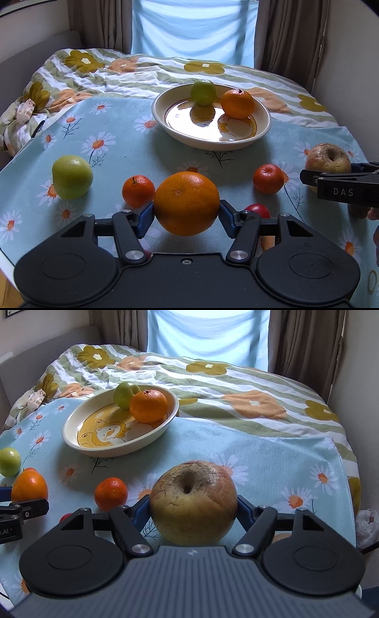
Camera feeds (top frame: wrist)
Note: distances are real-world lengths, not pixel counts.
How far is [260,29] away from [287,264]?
5.060ft

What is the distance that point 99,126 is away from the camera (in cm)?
29.9

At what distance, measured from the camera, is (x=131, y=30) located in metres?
1.224

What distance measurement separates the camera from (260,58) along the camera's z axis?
3.928 feet

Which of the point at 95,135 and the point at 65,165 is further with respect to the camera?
the point at 95,135

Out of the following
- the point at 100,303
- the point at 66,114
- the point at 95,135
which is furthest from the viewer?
the point at 66,114

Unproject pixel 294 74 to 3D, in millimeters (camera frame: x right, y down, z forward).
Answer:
(910, -755, 1150)

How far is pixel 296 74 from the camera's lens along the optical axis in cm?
114.1

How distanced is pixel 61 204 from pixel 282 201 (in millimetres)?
292

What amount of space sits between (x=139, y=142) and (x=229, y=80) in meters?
0.841

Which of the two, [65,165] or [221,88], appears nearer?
[65,165]

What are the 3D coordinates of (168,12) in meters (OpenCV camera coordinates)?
(-0.157, -1.328, 1.117)

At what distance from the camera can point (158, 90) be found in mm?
816

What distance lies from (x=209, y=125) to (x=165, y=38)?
4.917 feet

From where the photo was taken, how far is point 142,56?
44.78 inches

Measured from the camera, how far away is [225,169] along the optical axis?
236 mm

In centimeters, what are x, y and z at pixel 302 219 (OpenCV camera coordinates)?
(14.7, 7.0, 18.2)

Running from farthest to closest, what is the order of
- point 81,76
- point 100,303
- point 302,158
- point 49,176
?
point 81,76
point 302,158
point 49,176
point 100,303

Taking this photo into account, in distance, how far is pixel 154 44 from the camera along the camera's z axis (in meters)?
1.355

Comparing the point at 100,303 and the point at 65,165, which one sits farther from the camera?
the point at 65,165

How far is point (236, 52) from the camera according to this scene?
1.303 meters

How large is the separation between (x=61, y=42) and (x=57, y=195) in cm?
158.4

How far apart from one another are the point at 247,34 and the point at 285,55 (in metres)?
0.371
